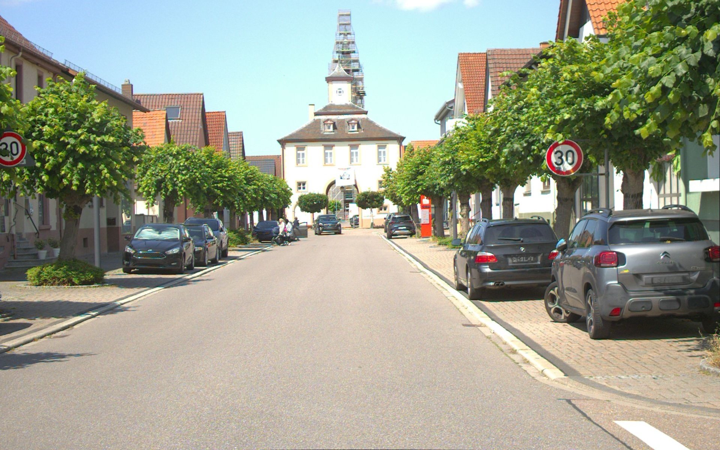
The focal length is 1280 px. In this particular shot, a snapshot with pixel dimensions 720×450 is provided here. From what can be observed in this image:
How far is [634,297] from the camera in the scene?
1554 cm

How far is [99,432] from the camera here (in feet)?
30.2

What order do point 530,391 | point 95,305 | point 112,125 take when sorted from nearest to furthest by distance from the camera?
point 530,391, point 95,305, point 112,125

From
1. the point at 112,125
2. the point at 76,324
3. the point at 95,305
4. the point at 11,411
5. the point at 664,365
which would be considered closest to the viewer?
the point at 11,411

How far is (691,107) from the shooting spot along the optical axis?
40.3 feet

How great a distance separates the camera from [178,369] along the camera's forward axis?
13652 millimetres

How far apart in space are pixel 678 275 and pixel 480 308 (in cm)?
695

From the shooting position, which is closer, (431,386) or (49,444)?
(49,444)

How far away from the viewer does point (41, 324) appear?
20566 millimetres

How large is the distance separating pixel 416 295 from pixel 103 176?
335 inches

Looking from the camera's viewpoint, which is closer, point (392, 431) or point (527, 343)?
point (392, 431)

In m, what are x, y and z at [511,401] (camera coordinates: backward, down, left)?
(-11.03, 1.54, -1.32)

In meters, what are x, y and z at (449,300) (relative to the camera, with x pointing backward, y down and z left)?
(-24.24, 1.50, -1.72)

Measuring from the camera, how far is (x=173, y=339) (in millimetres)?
17410

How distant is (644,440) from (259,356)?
250 inches

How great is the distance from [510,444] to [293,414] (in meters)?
2.02

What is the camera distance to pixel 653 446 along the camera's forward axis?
8677 mm

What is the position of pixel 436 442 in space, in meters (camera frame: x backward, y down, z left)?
(-8.69, 1.49, -0.53)

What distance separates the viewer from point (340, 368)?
13.5 meters

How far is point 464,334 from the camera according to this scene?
704 inches

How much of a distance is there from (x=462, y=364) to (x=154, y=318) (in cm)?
865

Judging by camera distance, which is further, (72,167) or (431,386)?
(72,167)

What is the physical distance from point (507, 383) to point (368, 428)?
3449mm
